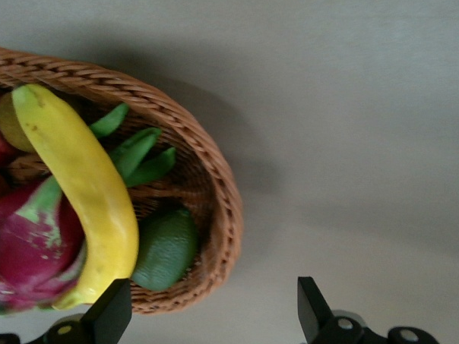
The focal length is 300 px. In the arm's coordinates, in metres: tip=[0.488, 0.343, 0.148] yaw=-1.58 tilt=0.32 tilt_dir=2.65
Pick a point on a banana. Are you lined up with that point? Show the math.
Banana: at (85, 173)
Going straight down, the gripper lands at: (233, 215)
Offset right in the image ≈ -0.104 m
Offset up in the image ≈ 0.040 m
Image right, in the arm's axes = (cos(yaw), sin(yaw)) = (cos(-1.58), sin(-1.58)) = (-0.009, -1.000)
Image up, in the arm's axes = (-sin(yaw), cos(yaw)) = (1.000, -0.009)
Move = offset right × image right + offset up × image up = -0.104 × (-0.009, -1.000) + 0.040 × (1.000, -0.009) = (0.041, 0.104) m
Target = tip + move = (0.488, 0.343) + (0.041, 0.104) = (0.529, 0.447) m
Length of the move = √(0.041² + 0.104²) = 0.112 m
Lined up (within 0.02 m)? 0.112 ≥ 0.02, so no
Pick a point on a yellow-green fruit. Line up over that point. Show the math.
Yellow-green fruit: at (168, 232)
Going straight down, the gripper lands at: (233, 215)
Offset right in the image ≈ -0.059 m
Offset up in the image ≈ -0.026 m
Image right, in the arm's axes = (cos(yaw), sin(yaw)) = (cos(-1.58), sin(-1.58)) = (-0.009, -1.000)
Image up, in the arm's axes = (-sin(yaw), cos(yaw)) = (1.000, -0.009)
Move = offset right × image right + offset up × image up = -0.059 × (-0.009, -1.000) + (-0.026) × (1.000, -0.009) = (-0.025, 0.059) m
Target = tip + move = (0.488, 0.343) + (-0.025, 0.059) = (0.463, 0.402) m
Length of the move = √((-0.025)² + 0.059²) = 0.064 m
Lined up before moving (within 0.02 m)? 0.064 ≥ 0.02, so no
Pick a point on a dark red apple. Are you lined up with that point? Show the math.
Dark red apple: at (2, 153)
Going straight down, the gripper lands at: (233, 215)
Offset right in the image ≈ -0.190 m
Offset up in the image ≈ 0.046 m
Image right, in the arm's axes = (cos(yaw), sin(yaw)) = (cos(-1.58), sin(-1.58)) = (-0.009, -1.000)
Image up, in the arm's axes = (-sin(yaw), cos(yaw)) = (1.000, -0.009)
Move = offset right × image right + offset up × image up = -0.190 × (-0.009, -1.000) + 0.046 × (1.000, -0.009) = (0.048, 0.190) m
Target = tip + move = (0.488, 0.343) + (0.048, 0.190) = (0.536, 0.533) m
Length of the move = √(0.048² + 0.190²) = 0.196 m
Lined up (within 0.02 m)? 0.196 ≥ 0.02, so no
